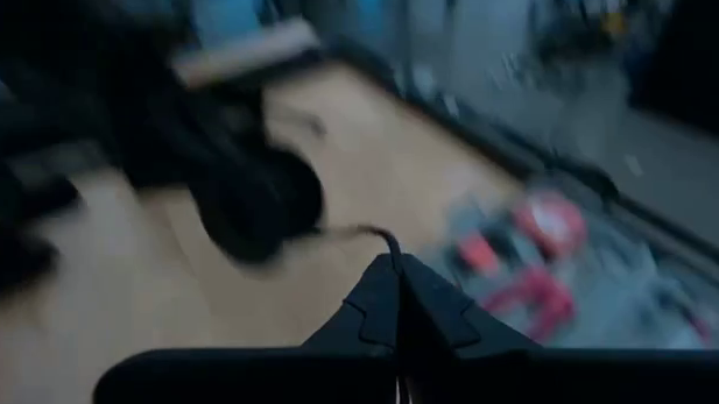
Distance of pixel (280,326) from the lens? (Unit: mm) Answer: That's 328 millimetres.
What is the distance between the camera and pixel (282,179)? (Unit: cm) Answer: That's 20.1 centimetres.
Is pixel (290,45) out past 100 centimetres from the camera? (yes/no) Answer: no
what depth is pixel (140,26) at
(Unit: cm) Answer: Somewhere near 22.2 centimetres.
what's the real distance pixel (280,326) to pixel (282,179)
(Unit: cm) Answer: Close to 17.6 centimetres.
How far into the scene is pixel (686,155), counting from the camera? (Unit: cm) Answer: 159.4 centimetres from the camera.
